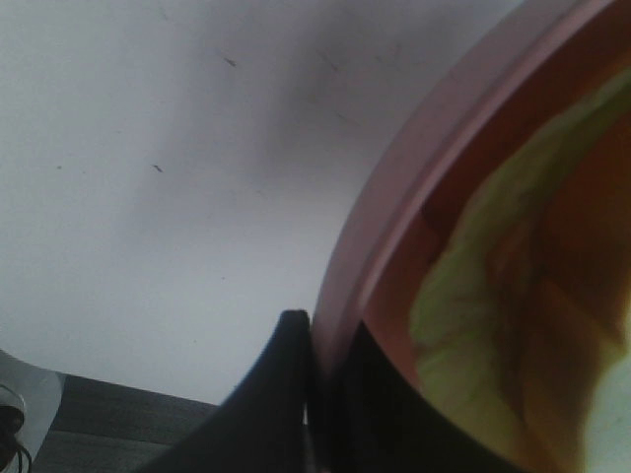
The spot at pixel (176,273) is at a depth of 23.0 cm.
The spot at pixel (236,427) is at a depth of 7.0 cm.
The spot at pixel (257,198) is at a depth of 22.8 cm.
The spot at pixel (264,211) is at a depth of 23.2 cm.
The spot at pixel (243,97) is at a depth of 20.9 cm.
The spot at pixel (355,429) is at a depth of 7.0 cm.
